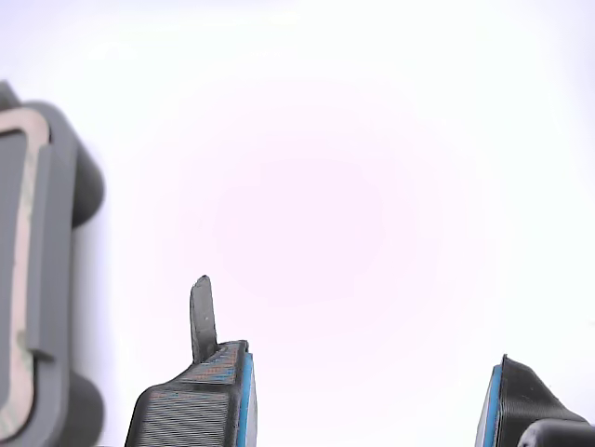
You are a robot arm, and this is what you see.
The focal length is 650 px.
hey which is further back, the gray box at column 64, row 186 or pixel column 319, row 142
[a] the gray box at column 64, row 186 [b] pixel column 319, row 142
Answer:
[b] pixel column 319, row 142
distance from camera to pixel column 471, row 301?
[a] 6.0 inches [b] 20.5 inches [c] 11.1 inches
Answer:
[c] 11.1 inches
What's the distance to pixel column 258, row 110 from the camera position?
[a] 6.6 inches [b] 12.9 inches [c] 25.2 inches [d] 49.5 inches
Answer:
[b] 12.9 inches
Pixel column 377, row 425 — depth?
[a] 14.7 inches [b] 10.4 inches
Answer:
[b] 10.4 inches
